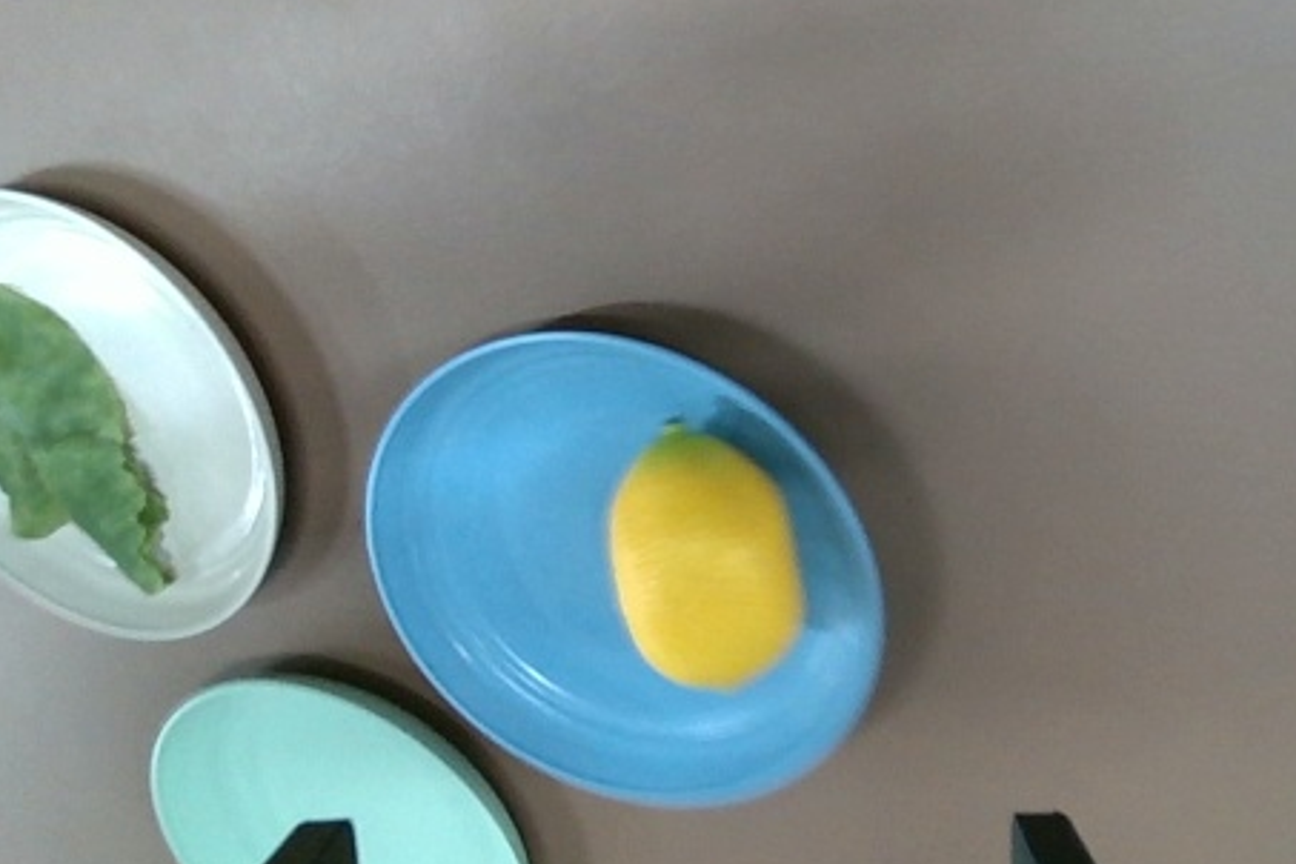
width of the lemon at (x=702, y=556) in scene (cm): 5.8
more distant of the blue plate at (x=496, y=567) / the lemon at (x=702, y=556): blue plate
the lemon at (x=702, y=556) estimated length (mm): 87
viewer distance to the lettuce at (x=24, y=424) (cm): 45.6
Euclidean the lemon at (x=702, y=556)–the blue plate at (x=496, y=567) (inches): 5.2
